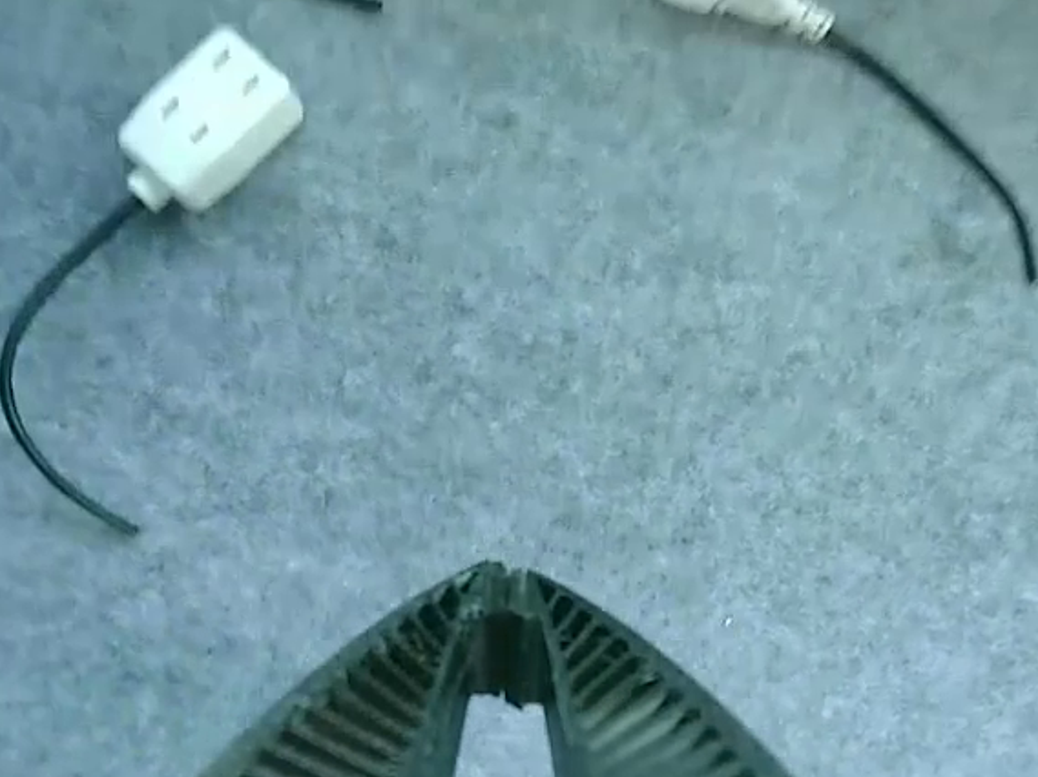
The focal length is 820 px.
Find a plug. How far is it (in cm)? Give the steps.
Pixel: (225, 106)
Endpoints: (133, 193), (271, 63)
Size in pixels = √((271 - 133)² + (193 - 63)²) = 190 px
Physical size ≈ 5.7 cm
Distance from the camera = focal length · physical size / size in pixels = 820 · 5.7 / 190 = 24.6 cm
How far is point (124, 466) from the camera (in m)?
0.257
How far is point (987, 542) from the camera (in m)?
0.297
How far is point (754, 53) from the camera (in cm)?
29.2
